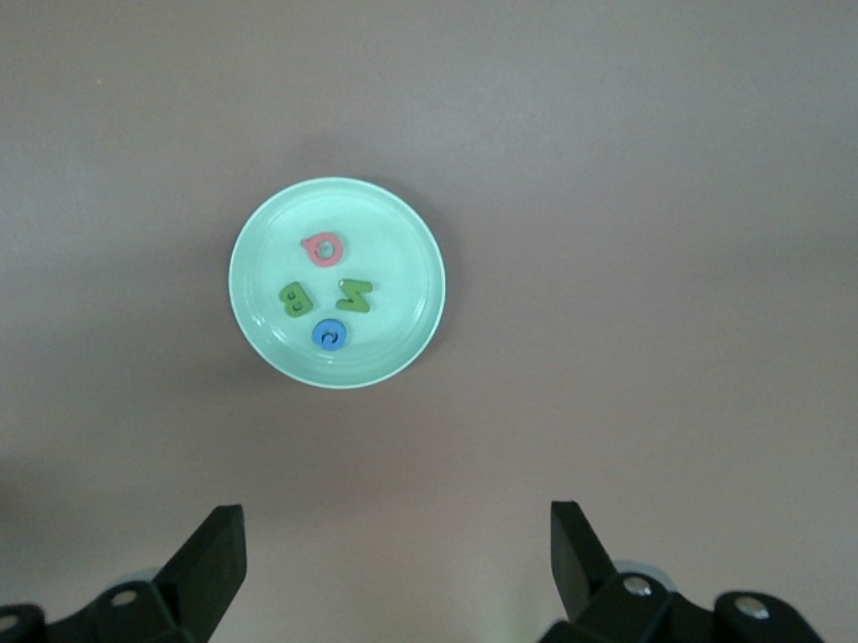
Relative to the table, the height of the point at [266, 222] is 1.6 centimetres.
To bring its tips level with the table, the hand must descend 35.7 centimetres.
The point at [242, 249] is 2.2 centimetres above the table.
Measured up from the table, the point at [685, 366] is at 0.0 centimetres.
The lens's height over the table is 50.0 centimetres.
